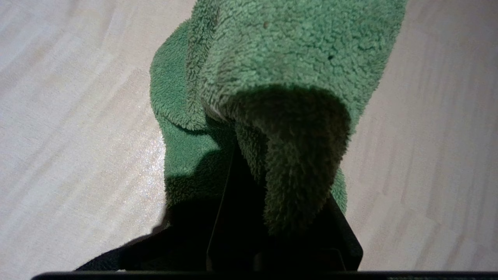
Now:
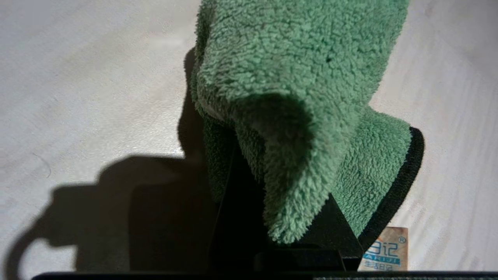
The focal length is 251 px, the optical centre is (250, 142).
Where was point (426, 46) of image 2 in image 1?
out of view
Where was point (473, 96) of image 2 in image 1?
out of view
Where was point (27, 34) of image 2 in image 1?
out of view
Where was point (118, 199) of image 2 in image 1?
out of view
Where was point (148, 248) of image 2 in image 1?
out of view
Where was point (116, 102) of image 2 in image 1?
out of view
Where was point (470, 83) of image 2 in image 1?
out of view
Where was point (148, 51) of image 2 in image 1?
out of view
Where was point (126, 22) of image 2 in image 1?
out of view
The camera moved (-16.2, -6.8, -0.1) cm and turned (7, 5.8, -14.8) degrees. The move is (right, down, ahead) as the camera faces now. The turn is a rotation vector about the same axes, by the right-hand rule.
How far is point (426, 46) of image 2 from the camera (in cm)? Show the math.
In image 1: out of view, so can't triangulate
Estimated depth ≈ 18.7 cm
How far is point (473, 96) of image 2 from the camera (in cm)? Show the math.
In image 1: out of view, so can't triangulate
Estimated depth ≈ 19.1 cm
